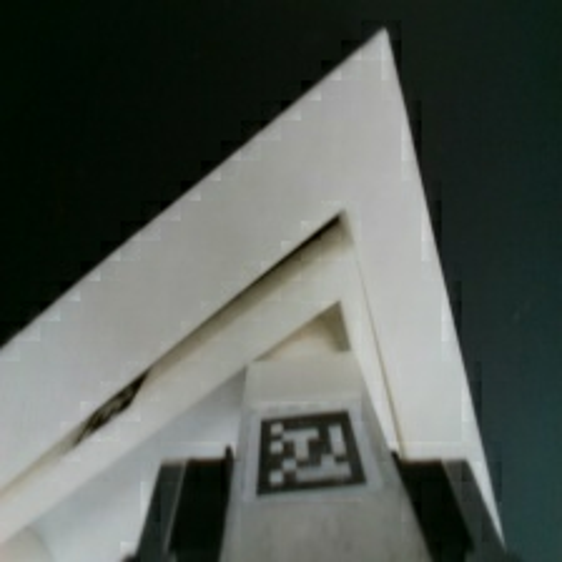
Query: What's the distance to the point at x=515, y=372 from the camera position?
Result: 140 mm.
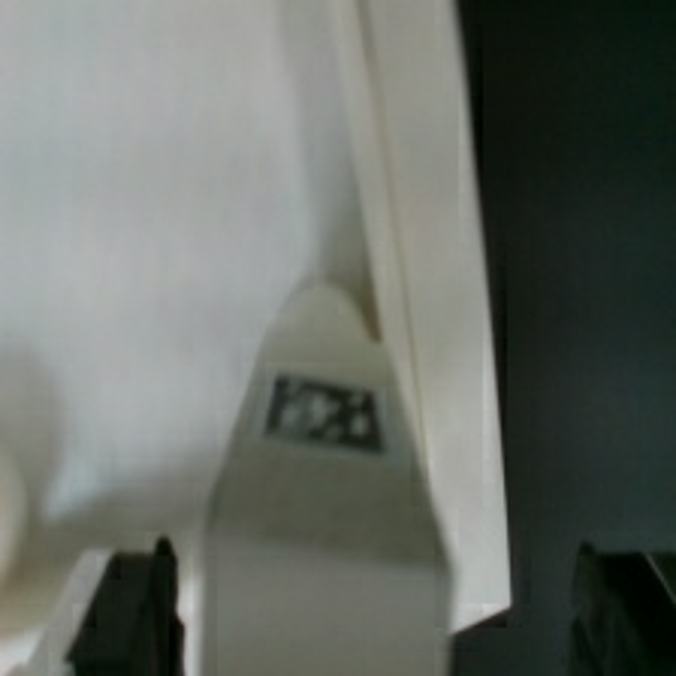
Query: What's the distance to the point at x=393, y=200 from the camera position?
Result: 116 mm.
